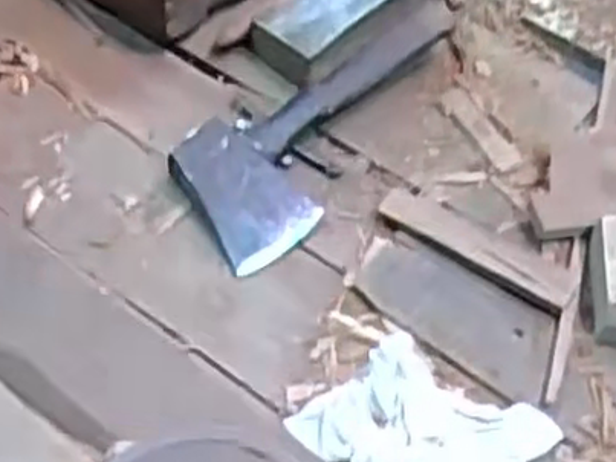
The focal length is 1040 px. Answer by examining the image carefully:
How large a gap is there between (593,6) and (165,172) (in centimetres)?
40.7

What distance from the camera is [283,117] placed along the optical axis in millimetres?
779

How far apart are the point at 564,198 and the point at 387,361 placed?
0.192m

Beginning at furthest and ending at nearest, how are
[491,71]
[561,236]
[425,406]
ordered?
[491,71]
[561,236]
[425,406]

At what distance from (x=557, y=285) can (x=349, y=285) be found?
14.5cm

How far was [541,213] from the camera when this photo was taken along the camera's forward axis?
764 millimetres

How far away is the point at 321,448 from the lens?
2.171 ft

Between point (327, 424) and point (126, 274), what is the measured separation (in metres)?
0.181

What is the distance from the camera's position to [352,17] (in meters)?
0.821

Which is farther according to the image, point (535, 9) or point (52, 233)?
point (535, 9)

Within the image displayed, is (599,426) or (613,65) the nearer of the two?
(599,426)

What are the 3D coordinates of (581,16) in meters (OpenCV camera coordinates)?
(0.237, -0.186, 0.906)

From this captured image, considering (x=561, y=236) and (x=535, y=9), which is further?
(x=535, y=9)

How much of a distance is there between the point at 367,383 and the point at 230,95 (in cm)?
26.5

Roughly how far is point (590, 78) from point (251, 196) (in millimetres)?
332

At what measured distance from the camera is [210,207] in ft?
2.434

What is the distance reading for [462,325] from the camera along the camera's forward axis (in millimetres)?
717

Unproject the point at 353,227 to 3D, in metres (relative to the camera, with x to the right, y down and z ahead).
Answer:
(0.033, -0.003, 0.757)

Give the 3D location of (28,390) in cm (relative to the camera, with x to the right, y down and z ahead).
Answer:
(-14.4, 8.2, 53.7)

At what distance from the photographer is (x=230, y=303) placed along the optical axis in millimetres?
726

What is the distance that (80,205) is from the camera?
0.760 meters

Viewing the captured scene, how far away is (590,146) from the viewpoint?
78.2cm

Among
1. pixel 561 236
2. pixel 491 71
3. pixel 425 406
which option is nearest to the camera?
pixel 425 406
